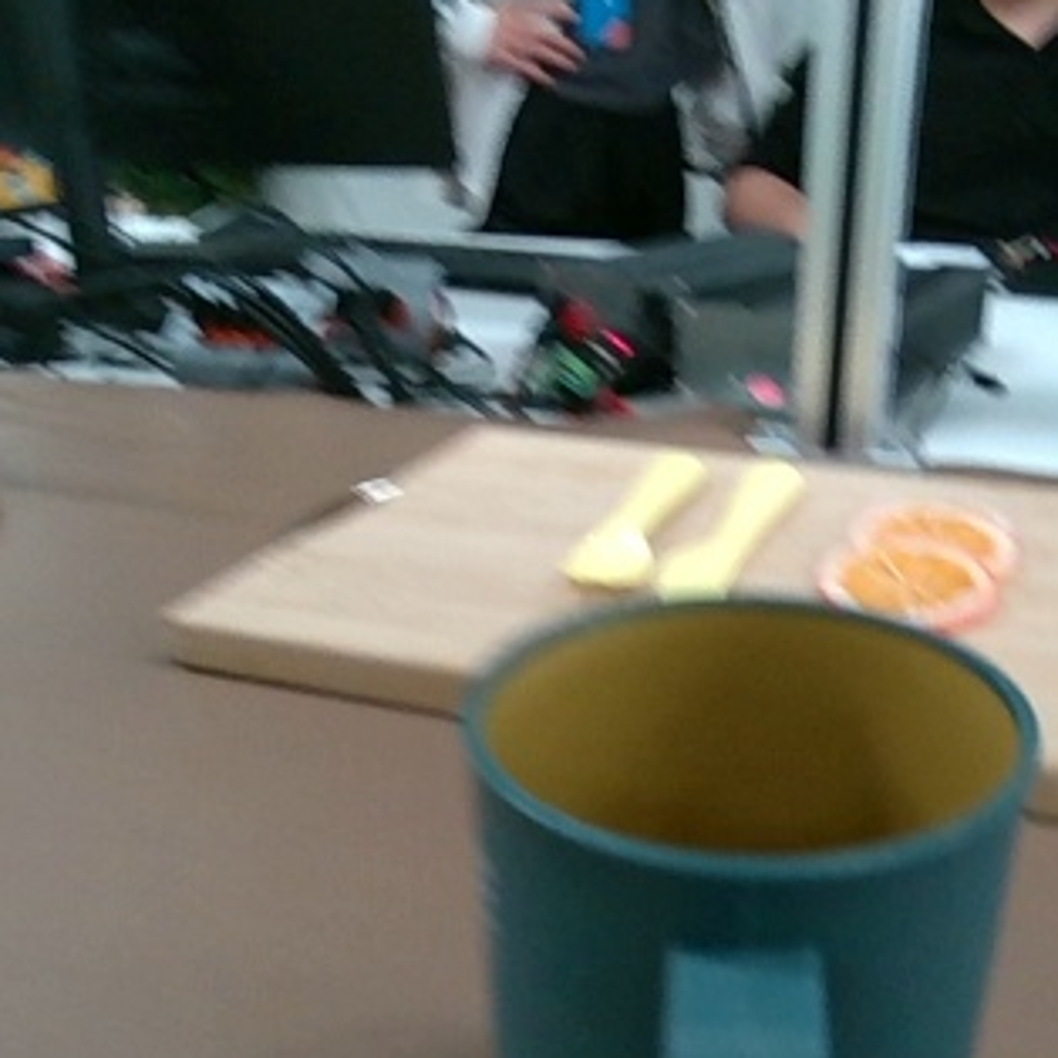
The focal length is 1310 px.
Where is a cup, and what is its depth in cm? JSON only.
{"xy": [749, 803], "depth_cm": 23.3}
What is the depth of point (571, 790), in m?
0.22
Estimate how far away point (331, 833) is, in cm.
33.3
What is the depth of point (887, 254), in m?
0.57
